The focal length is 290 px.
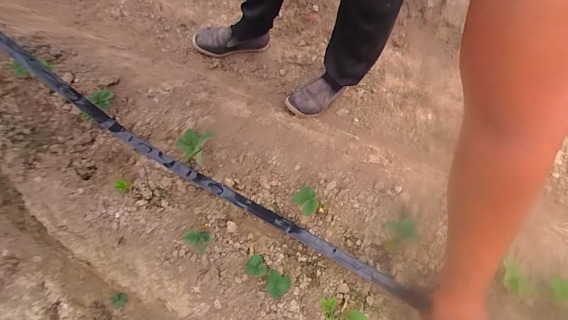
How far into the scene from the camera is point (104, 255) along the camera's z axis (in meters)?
0.671

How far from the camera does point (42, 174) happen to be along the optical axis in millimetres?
635

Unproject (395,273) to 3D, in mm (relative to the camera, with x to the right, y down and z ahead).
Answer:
(211, 214, 552)

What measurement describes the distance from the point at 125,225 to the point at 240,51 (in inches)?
30.03

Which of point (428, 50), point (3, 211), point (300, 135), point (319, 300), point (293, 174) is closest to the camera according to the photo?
point (319, 300)

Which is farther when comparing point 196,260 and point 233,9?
point 233,9

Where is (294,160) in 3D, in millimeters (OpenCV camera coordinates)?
(21, 2, 619)

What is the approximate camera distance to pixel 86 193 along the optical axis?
24.53 inches

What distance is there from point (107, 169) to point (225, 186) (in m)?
0.263

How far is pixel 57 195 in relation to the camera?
0.635 m

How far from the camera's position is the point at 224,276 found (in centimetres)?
56.4

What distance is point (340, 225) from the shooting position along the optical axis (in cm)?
57.8

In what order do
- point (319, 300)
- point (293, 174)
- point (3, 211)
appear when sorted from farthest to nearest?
point (3, 211) > point (293, 174) > point (319, 300)

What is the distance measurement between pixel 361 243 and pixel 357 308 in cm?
11.8

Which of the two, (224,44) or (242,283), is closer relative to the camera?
(242,283)

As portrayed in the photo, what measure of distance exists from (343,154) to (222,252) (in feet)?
1.141

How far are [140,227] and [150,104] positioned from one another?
272 mm

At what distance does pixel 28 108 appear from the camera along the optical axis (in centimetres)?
65.8

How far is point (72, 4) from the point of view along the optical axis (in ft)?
3.657

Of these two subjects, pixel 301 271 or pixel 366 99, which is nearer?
pixel 301 271

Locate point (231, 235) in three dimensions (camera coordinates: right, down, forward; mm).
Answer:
(-106, 154, 595)

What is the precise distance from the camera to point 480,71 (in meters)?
0.251

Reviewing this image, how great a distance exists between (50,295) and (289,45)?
1.158 meters
